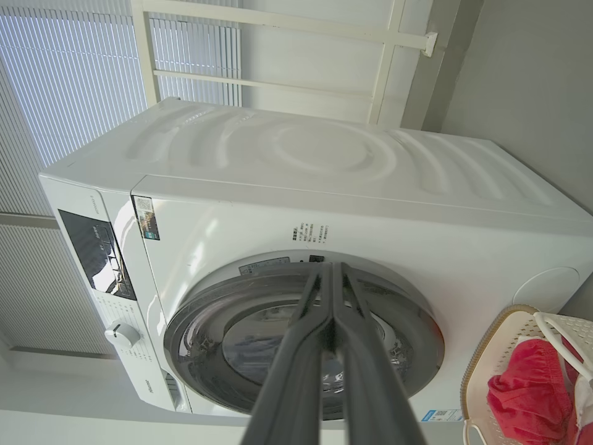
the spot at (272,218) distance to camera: 40 cm
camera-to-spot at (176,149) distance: 53 cm
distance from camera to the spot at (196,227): 42 cm
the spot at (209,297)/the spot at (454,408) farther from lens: The spot at (454,408)
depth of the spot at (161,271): 46 cm
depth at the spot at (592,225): 43 cm
